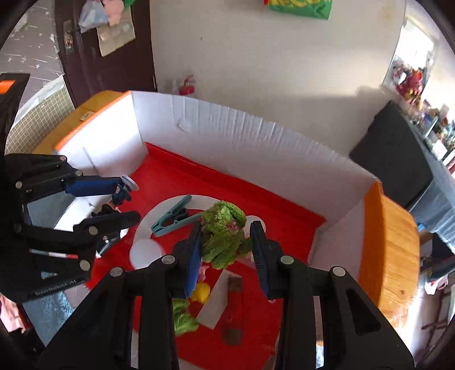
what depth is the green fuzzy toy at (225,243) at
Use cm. It's about 9.3 centimetres away.
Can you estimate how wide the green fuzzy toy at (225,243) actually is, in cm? Something like 2.4 centimetres.
